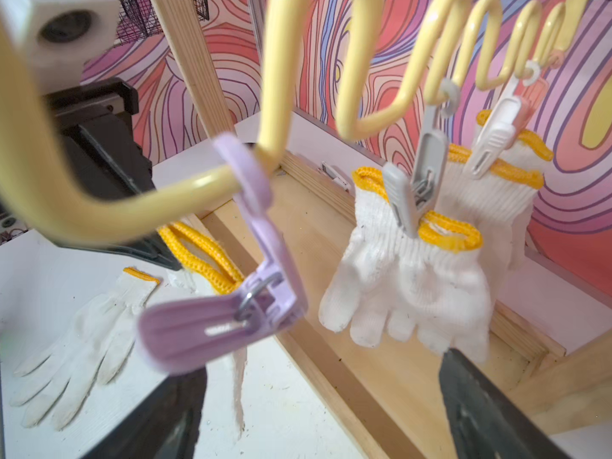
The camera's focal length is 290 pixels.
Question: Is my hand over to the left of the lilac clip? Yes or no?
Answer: No.

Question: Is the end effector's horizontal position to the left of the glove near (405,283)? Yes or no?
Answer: Yes.

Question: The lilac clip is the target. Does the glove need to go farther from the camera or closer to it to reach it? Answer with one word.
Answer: closer

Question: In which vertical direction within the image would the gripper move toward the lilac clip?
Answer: up

